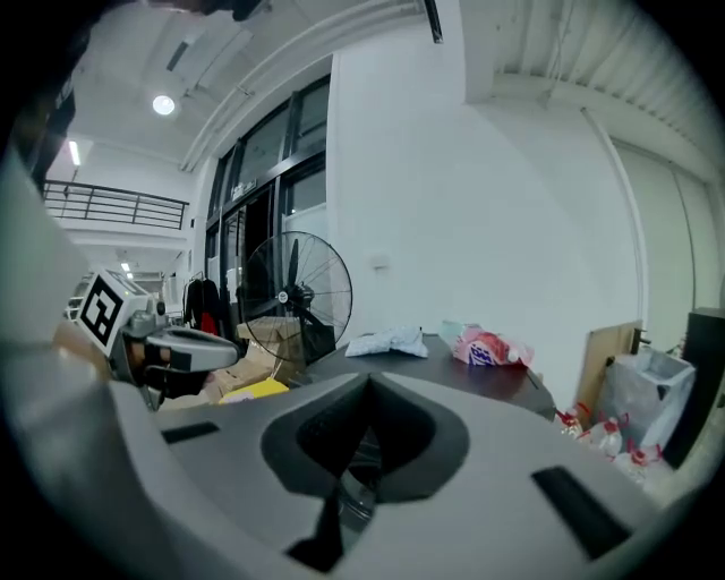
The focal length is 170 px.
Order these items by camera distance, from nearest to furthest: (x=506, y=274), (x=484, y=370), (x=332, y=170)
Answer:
(x=484, y=370), (x=506, y=274), (x=332, y=170)

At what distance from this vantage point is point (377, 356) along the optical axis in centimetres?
53.2

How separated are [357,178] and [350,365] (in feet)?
4.001

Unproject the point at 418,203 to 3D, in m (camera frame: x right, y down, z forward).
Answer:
(0.314, -0.526, 0.964)

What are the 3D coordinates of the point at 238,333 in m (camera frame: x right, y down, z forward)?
(-1.218, 0.424, 1.363)

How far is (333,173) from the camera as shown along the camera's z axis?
47.27 inches

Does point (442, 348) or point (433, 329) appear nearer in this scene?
point (442, 348)

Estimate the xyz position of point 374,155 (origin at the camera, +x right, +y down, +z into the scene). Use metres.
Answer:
(0.050, -0.971, 1.061)

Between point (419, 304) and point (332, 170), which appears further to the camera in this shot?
point (332, 170)

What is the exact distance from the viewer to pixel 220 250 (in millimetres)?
2398

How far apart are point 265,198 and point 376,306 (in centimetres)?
216.6

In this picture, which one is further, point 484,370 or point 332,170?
point 332,170

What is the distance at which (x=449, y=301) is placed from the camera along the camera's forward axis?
36.07 inches

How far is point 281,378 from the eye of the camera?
120.5cm

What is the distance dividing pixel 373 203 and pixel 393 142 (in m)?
0.506

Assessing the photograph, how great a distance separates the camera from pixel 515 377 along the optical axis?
27.8 cm

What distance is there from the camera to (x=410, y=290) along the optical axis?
1007 millimetres

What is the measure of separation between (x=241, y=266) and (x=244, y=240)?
0.390 metres

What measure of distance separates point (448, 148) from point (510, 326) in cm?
115.3

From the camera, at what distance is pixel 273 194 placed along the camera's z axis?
73.10 inches

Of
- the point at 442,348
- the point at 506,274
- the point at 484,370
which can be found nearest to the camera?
the point at 484,370

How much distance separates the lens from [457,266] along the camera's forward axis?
894 millimetres

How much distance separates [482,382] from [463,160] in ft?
3.898
